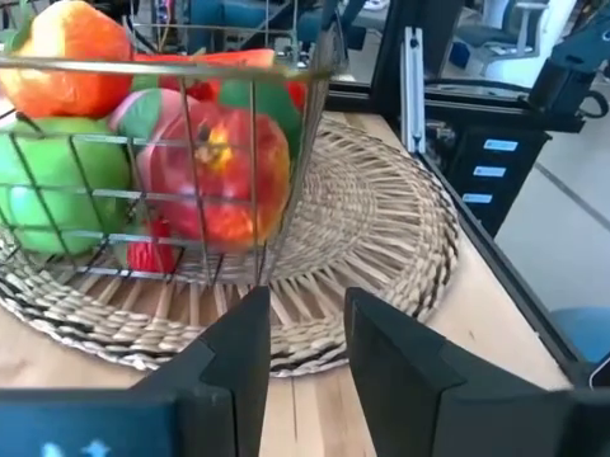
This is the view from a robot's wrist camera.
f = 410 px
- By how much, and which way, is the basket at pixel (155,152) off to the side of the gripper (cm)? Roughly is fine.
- Left 7 cm
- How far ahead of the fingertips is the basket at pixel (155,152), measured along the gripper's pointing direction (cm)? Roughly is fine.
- 11 cm
